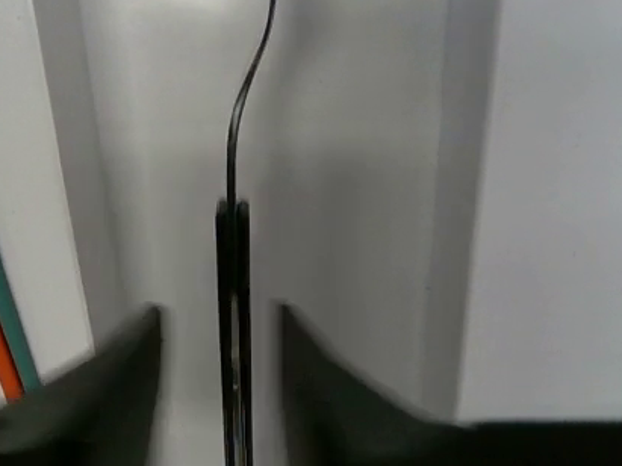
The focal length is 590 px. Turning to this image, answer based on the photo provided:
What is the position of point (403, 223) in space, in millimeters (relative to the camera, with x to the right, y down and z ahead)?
(28, -3, 185)

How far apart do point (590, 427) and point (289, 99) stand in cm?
14.3

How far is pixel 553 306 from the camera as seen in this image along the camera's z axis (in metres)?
0.200

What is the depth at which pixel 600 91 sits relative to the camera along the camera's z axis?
0.575ft

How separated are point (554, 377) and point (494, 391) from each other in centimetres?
2.1

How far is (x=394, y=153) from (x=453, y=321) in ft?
0.200

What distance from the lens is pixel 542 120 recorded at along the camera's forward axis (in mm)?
177

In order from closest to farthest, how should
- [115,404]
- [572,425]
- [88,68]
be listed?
[572,425] → [115,404] → [88,68]

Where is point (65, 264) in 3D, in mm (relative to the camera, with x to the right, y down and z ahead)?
(-79, 10, 183)

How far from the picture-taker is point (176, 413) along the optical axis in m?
0.207

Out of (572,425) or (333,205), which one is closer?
(572,425)

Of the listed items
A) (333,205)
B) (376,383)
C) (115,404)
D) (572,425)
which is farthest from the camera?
(376,383)

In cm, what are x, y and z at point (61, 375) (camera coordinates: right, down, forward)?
(-4.0, 2.3, 9.2)

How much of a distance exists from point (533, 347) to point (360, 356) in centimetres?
5.8

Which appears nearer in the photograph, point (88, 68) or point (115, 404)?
point (115, 404)

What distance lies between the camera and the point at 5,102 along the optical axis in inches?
6.43

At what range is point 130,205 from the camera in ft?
0.581

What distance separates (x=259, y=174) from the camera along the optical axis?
0.579 feet

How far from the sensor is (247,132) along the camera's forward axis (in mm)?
172

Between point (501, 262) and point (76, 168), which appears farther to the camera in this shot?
point (501, 262)

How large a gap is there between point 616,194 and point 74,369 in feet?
0.537

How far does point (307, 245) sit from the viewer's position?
7.32 inches
